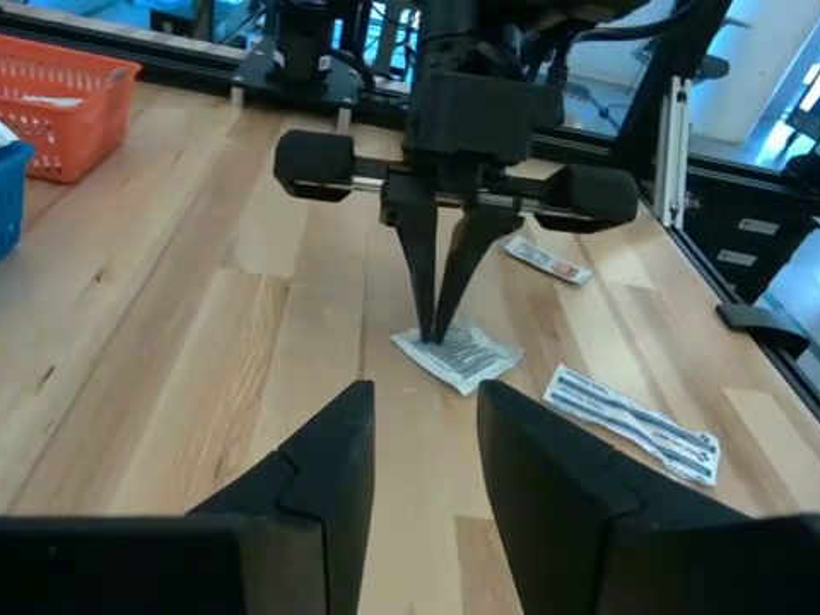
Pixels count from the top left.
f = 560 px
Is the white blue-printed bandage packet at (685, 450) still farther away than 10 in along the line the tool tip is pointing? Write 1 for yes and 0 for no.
0
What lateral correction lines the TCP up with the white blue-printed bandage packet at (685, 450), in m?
right: 0.151 m
